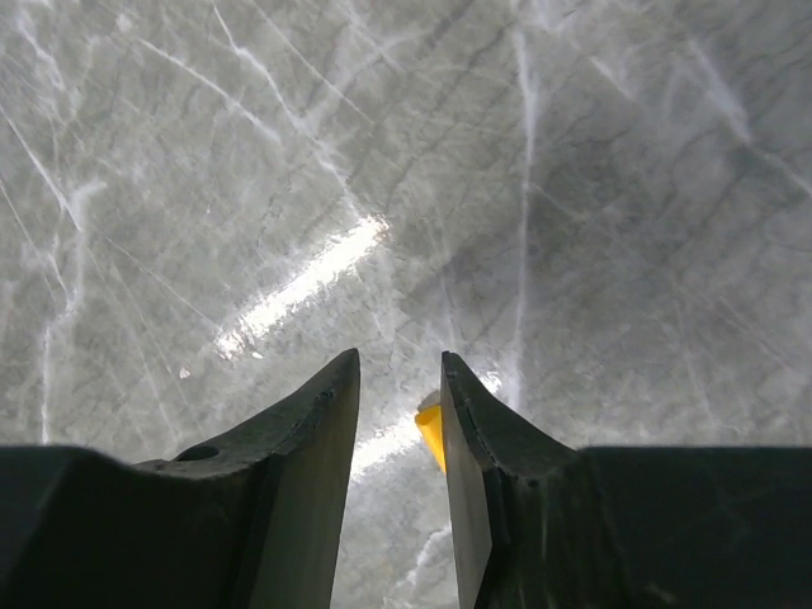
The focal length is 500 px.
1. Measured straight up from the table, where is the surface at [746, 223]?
0.0 centimeters
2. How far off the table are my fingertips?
2.9 centimeters
